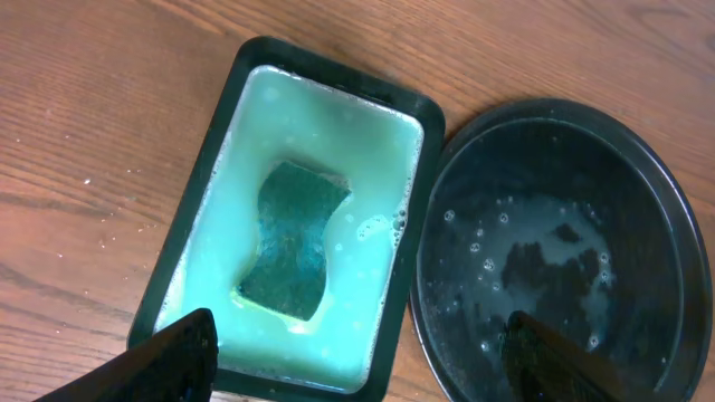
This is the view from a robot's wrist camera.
Robot, how far forward along the tool axis is the dark green sponge from your fingertips? Measure in centimeters. Reply in plain English.

About 19.1 cm along the axis.

For the next grasp on the dark green sponge, shift left or shift right? Reply in plain English.

It's left for the dark green sponge.

